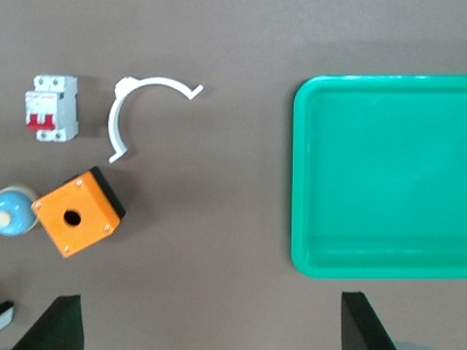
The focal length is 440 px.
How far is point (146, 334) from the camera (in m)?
0.625
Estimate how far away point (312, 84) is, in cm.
52.7
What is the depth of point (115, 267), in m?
0.605
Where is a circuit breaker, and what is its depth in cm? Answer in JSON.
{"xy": [51, 121], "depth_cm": 50.2}
